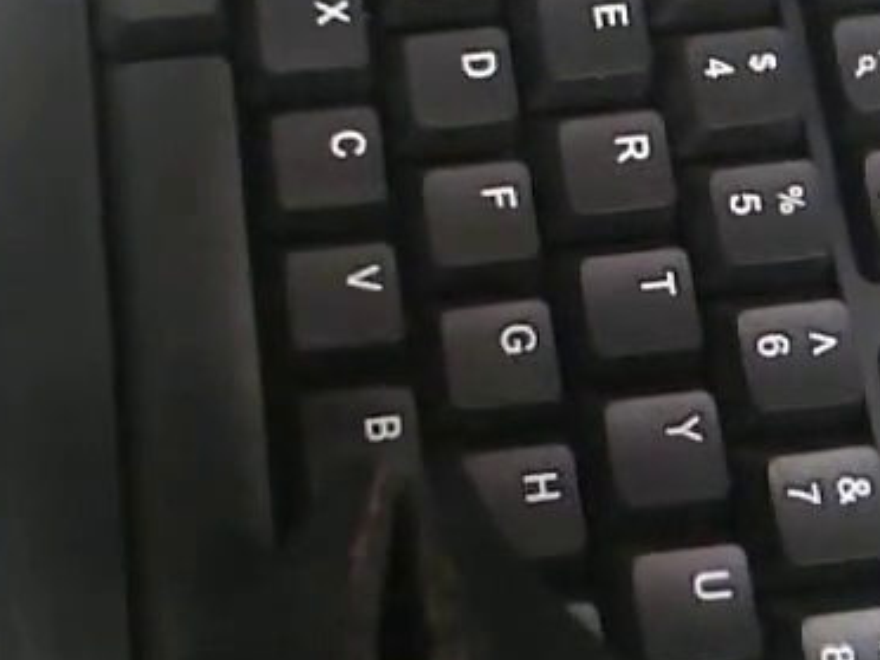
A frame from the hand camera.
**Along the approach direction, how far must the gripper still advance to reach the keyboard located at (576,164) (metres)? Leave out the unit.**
0.048

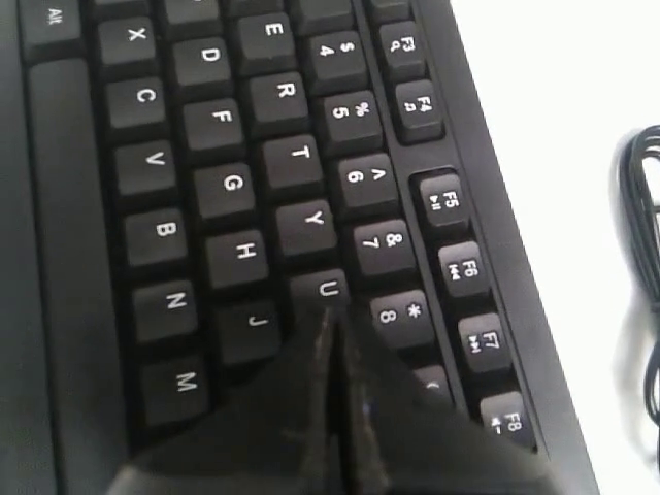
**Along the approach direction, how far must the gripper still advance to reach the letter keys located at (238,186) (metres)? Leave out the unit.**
0.028

